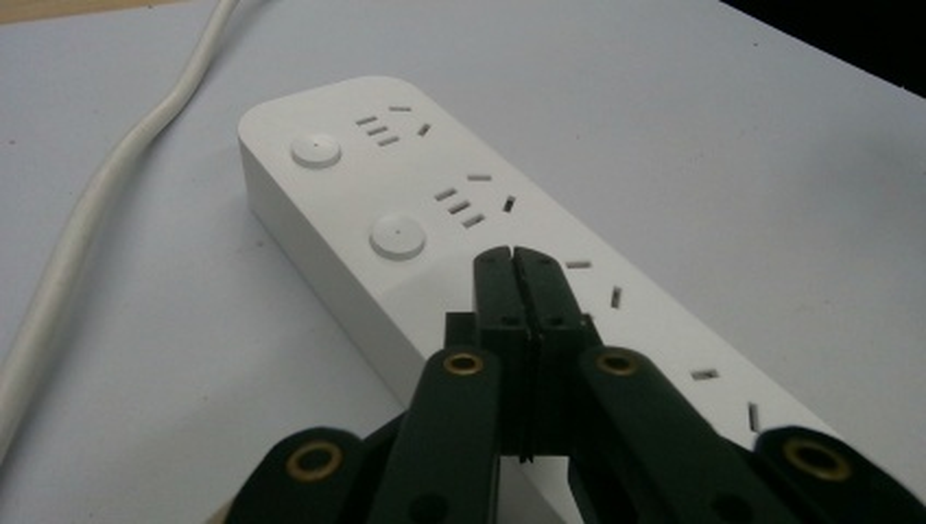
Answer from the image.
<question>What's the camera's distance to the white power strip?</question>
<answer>Roughly 13.5cm</answer>
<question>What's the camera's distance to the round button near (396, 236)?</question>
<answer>Roughly 12.4cm</answer>
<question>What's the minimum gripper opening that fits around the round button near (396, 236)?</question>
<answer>Roughly 1.4cm</answer>
